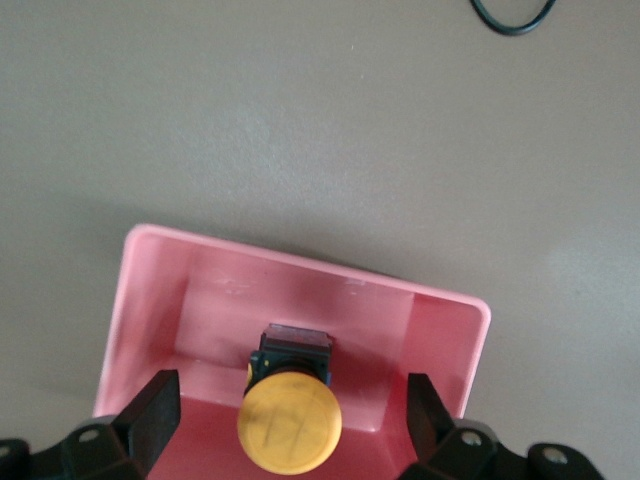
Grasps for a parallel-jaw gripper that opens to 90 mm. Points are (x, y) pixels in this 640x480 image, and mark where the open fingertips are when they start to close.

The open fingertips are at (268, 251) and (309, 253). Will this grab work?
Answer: No

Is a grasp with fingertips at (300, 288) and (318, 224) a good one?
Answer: Yes

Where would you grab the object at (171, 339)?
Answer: [[310, 283], [322, 233]]

